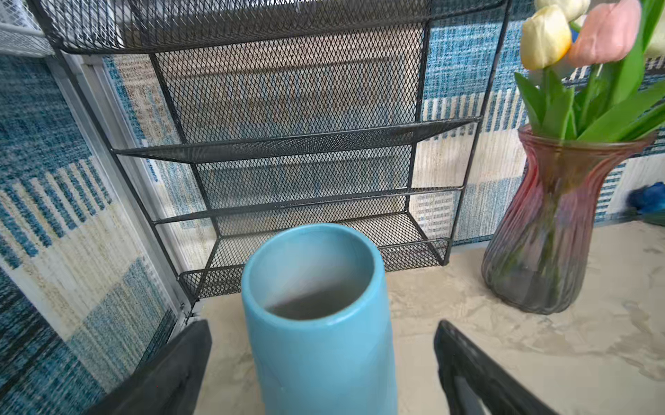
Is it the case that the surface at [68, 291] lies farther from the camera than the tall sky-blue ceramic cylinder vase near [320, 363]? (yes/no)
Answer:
yes
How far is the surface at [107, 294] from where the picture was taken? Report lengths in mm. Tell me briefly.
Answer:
Looks like 292 mm.
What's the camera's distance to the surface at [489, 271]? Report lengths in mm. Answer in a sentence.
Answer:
It's about 337 mm away.
